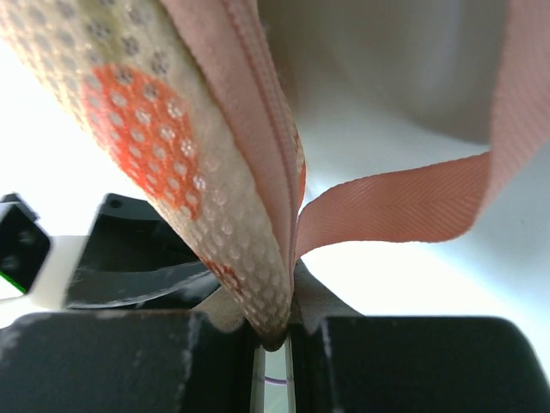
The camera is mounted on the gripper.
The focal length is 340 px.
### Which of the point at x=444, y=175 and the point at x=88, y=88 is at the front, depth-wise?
the point at x=88, y=88

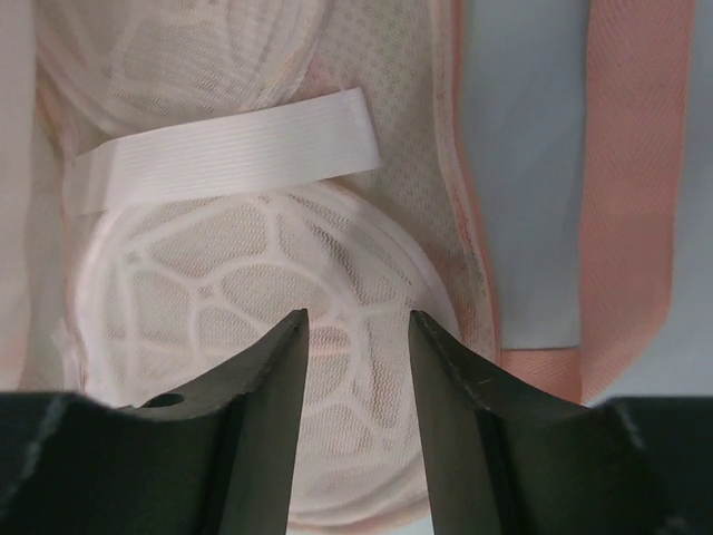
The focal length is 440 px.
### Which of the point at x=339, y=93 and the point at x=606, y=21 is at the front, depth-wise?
the point at x=606, y=21

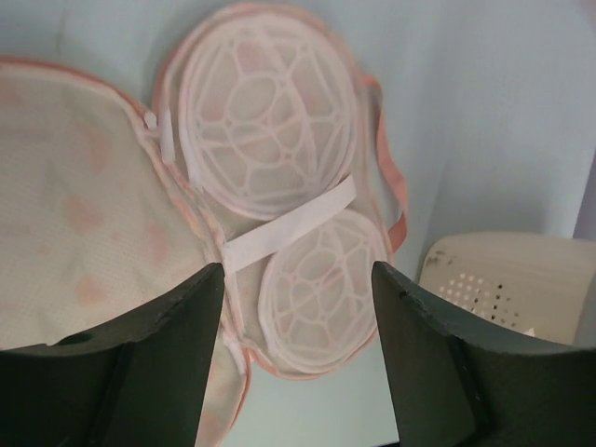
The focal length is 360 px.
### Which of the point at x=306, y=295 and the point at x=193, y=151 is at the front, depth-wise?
the point at x=193, y=151

